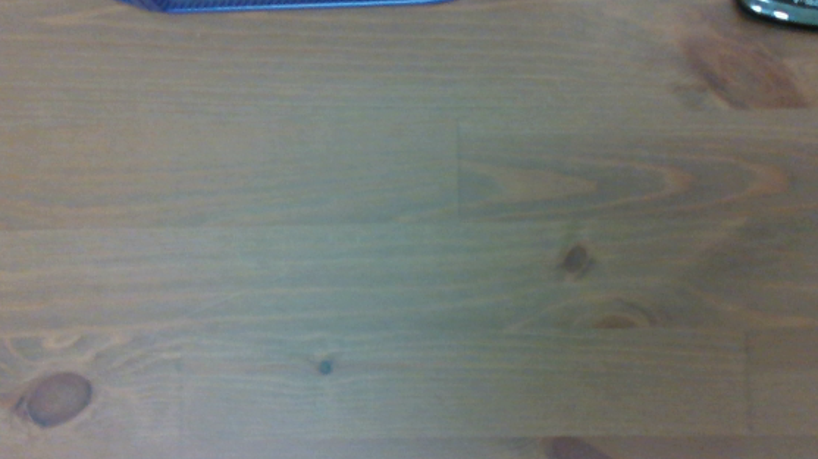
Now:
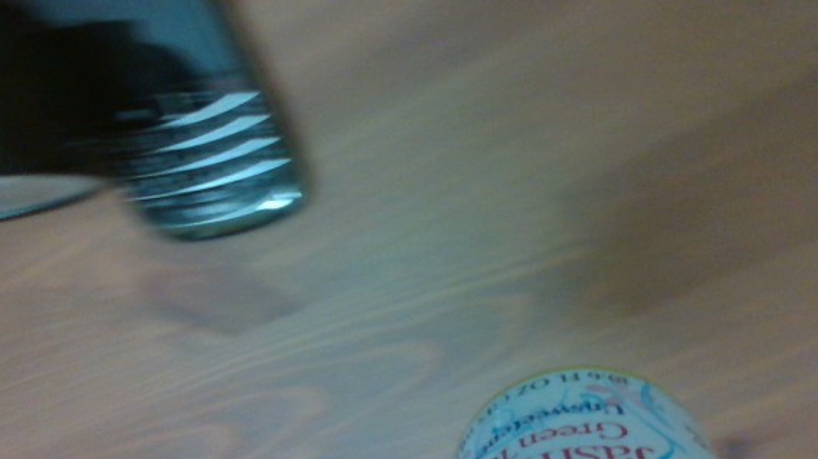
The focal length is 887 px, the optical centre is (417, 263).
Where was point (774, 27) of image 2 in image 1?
out of view
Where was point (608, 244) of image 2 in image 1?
out of view
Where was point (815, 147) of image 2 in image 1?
out of view
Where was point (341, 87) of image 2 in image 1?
out of view
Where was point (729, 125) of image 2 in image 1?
out of view
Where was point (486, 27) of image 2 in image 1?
out of view
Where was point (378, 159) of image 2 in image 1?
out of view
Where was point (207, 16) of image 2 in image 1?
out of view
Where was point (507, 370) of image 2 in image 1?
out of view
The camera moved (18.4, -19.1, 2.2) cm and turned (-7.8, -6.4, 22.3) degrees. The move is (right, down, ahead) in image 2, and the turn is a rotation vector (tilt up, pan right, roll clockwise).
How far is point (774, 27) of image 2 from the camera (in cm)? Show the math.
Same point in image 1: out of view, so can't triangulate
Estimated depth ≈ 28.5 cm
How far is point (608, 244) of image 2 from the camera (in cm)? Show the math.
Same point in image 1: out of view, so can't triangulate
Estimated depth ≈ 30.2 cm
